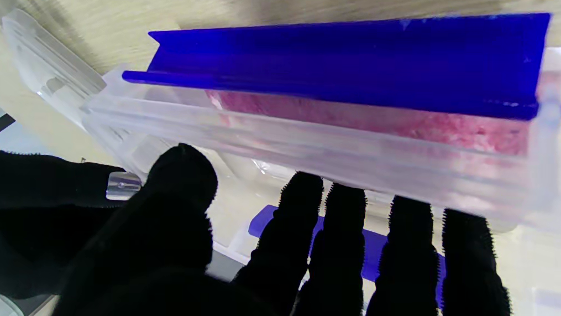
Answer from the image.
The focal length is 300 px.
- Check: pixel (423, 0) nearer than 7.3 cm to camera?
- No
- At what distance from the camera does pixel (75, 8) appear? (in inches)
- The camera is 7.8 in from pixel (75, 8).
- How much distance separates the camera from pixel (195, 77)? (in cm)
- Close to 10.9 cm.
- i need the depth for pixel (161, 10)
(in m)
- It's roughly 0.160 m from the lens.
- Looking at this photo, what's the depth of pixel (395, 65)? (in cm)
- Estimated at 7.8 cm.
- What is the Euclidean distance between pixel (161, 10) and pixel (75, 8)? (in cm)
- The distance is about 8.2 cm.
